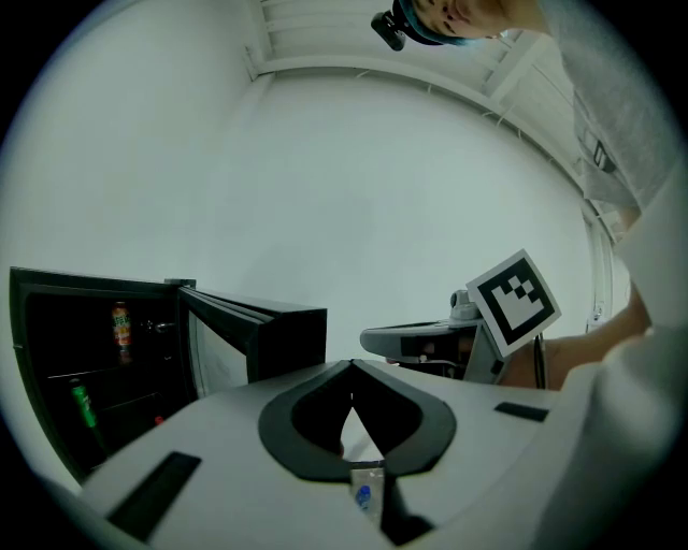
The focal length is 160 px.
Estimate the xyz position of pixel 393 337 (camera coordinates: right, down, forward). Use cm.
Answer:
(4.9, 6.4, 15.7)

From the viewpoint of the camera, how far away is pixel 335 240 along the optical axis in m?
0.672

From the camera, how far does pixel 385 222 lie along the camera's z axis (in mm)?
669

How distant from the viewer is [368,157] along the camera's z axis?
2.249ft

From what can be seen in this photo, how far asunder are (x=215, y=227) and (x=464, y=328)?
3.107ft

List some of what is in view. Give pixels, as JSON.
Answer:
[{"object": "open door", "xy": [253, 335]}]

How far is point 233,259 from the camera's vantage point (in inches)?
25.77

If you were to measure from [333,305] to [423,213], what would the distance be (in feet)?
1.848

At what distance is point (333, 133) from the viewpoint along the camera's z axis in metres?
0.697

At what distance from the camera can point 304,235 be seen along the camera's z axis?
0.672m

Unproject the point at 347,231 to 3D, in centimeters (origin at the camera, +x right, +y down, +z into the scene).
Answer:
(0.7, -19.0, 67.3)

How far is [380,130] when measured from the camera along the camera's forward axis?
2.266ft

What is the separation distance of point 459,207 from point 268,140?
1052mm

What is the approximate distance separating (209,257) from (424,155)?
1.172m

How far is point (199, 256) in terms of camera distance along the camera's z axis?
2.032 ft
